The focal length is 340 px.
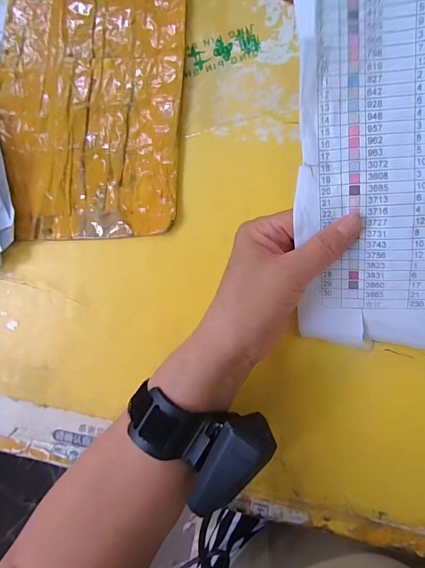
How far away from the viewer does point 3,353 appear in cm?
34.6

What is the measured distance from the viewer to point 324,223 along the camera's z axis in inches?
8.68

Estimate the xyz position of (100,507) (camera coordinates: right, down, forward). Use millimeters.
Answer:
(-68, 144, 238)

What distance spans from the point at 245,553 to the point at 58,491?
0.192 metres

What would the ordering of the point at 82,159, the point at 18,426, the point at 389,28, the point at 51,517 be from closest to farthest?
the point at 389,28 < the point at 51,517 < the point at 18,426 < the point at 82,159

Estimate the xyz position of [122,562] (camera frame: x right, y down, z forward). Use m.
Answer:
(-0.053, 0.176, 0.232)

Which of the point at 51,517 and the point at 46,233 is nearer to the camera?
the point at 51,517

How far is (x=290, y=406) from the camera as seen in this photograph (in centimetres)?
28.0

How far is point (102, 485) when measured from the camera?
244 millimetres

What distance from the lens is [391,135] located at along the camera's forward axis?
0.649 feet

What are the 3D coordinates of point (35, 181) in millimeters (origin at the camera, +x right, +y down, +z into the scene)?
(-165, -99, 363)

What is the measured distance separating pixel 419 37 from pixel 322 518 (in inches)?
13.37

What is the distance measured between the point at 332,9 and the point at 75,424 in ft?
1.175

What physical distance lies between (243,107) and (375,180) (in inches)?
6.88

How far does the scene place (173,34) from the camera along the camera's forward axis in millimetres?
349

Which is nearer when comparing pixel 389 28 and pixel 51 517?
pixel 389 28

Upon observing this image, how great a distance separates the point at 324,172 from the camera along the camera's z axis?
213 mm

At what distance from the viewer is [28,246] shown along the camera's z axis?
1.177 feet

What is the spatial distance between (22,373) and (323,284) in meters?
0.275

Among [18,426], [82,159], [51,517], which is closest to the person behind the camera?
[51,517]

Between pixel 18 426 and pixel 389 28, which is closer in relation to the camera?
pixel 389 28

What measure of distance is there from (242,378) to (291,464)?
95 millimetres

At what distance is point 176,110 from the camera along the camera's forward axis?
0.335m
